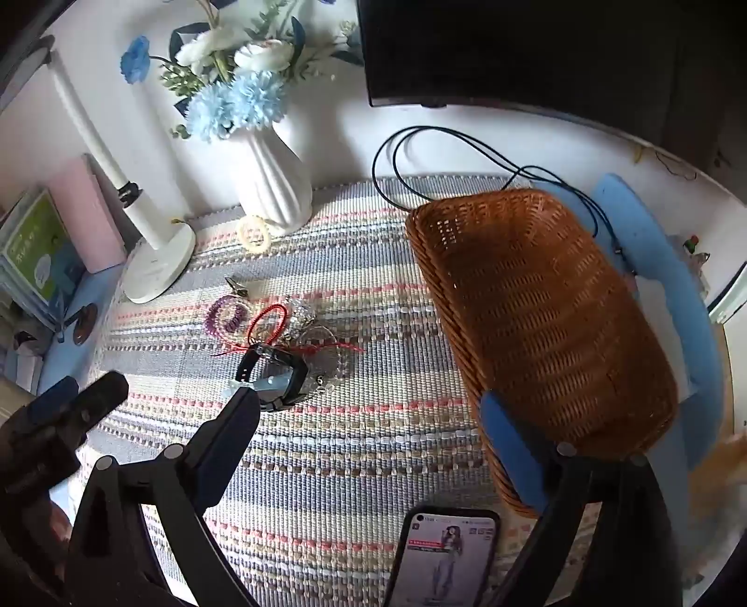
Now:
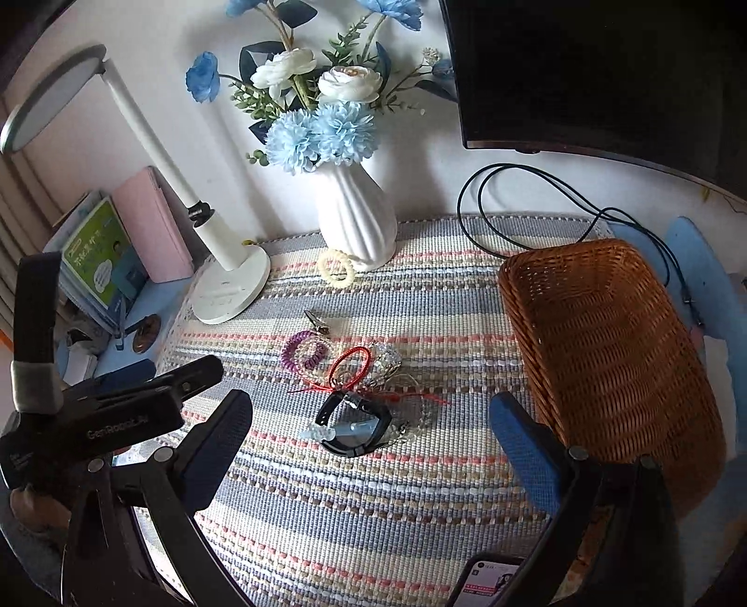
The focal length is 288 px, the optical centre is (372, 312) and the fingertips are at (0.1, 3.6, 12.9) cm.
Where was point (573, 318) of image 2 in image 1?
[489, 264]
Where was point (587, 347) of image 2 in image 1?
[506, 291]
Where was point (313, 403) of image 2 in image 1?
[235, 364]
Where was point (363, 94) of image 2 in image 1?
[274, 63]
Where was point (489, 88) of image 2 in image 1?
[393, 42]
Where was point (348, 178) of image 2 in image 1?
[261, 144]
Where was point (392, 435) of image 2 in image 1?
[310, 387]
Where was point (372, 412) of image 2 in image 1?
[287, 363]
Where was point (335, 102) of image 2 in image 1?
[249, 72]
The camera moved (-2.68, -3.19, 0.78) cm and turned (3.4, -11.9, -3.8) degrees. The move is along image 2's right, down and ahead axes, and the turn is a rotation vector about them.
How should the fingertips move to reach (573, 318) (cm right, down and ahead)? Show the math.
Same point in image 1: (489, 264)
Lens distortion: too large to triangulate
Estimated depth: about 25.5 cm
Right of the camera: about 21.6 cm
Down from the camera: about 0.6 cm
From the fingertips = (right, down, depth) - fingertips = (21.6, 0.6, 25.5) - (0.1, 3.6, 12.9) = (21.5, -3.0, 12.6) cm
Between the fingers? no
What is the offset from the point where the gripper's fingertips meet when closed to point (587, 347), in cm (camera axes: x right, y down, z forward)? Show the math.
Same point in image 1: (506, 291)
Lens distortion: too large to triangulate
Estimated depth: about 23.3 cm
Right of the camera: about 22.0 cm
Down from the camera: about 3.6 cm
From the fingertips = (right, down, depth) - fingertips = (22.0, 3.6, 23.3) - (0.1, 3.6, 12.9) = (21.9, 0.0, 10.4) cm
Between the fingers? no
